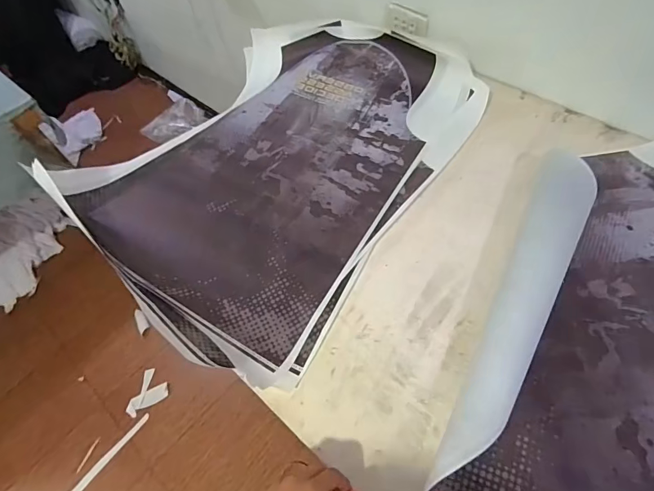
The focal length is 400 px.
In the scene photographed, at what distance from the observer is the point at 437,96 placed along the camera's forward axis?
2.654 ft

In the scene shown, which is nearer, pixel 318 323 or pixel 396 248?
pixel 318 323

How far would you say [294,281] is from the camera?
627 millimetres

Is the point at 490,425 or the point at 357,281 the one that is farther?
the point at 357,281

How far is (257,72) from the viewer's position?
3.462 feet

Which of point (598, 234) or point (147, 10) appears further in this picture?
point (147, 10)

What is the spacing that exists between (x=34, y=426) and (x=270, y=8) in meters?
1.551

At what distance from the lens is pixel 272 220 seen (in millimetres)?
698

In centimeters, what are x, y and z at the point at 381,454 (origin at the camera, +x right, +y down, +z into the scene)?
(6.7, 25.6, 48.0)

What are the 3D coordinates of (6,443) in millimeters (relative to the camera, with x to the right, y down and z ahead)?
(-997, 618, 1253)

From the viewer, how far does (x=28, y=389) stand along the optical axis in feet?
4.499

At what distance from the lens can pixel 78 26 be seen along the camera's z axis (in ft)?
6.965

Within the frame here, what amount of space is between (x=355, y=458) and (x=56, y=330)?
1.456 metres

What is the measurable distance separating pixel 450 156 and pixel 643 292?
0.370 meters

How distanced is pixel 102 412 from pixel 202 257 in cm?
95.6

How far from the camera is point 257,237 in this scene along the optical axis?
0.682 metres

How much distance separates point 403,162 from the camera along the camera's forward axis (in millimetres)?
740

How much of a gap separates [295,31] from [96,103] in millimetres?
1579

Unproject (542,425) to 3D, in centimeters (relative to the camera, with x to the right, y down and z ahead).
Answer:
(26.9, 22.5, 48.4)

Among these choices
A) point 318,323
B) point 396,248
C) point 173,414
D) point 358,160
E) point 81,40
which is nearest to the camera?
point 318,323

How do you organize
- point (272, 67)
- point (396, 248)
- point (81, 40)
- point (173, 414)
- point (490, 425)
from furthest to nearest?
point (81, 40)
point (173, 414)
point (272, 67)
point (396, 248)
point (490, 425)

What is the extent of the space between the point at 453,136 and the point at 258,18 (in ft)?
3.105

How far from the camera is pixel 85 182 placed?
0.770m
